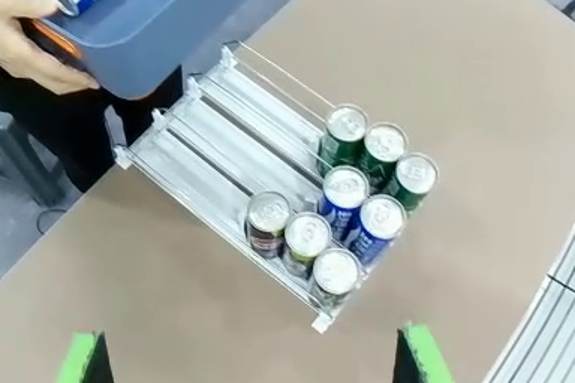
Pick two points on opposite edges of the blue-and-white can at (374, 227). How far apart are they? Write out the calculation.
Actual span ≈ 4.9 cm
Endpoints: (358, 214), (391, 242)
Span in the image = sqrt((391 - 358)^2 + (242 - 214)^2) = 43 px
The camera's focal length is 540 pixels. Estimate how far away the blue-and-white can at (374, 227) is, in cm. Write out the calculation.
Distance = focal length * actual span / span in the image = 540 * 4.9 / 43 = 61.5 cm
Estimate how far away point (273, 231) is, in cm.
60.3
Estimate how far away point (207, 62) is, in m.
1.958
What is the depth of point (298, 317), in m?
0.684
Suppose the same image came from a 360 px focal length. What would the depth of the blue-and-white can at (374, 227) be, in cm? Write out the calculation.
Distance = focal length * actual span / span in the image = 360 * 4.9 / 43 = 41.0 cm
